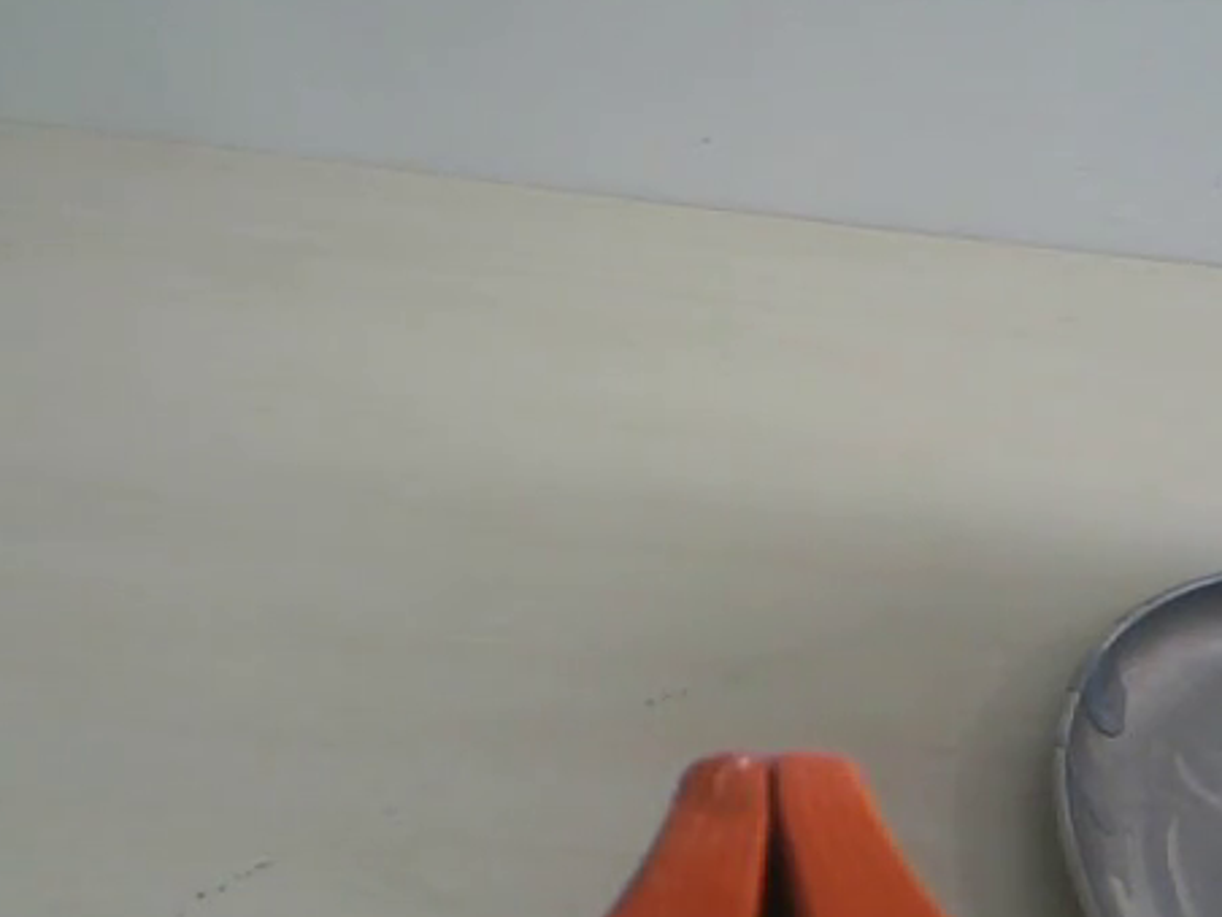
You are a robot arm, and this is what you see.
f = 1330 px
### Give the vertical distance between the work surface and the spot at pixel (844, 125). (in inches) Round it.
2

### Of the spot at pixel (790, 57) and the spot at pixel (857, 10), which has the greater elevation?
spot at pixel (857, 10)

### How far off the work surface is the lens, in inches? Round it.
10

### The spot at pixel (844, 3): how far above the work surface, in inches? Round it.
4

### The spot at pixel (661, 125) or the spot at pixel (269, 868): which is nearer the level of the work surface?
spot at pixel (269, 868)

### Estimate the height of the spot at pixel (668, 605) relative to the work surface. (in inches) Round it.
0

